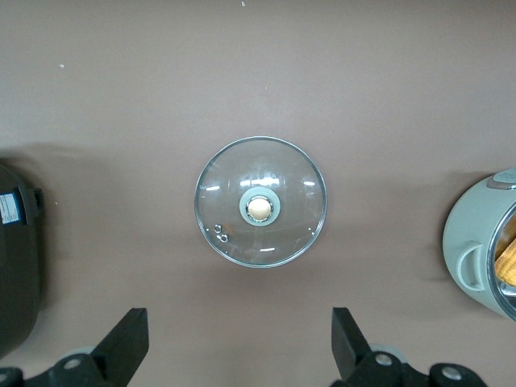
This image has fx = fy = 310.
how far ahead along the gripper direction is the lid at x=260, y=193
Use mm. Roughly 372 mm ahead of the tips.
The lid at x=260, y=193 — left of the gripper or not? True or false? False
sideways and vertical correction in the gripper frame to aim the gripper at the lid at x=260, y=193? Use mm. The gripper should go 10 mm right and 36 mm up.
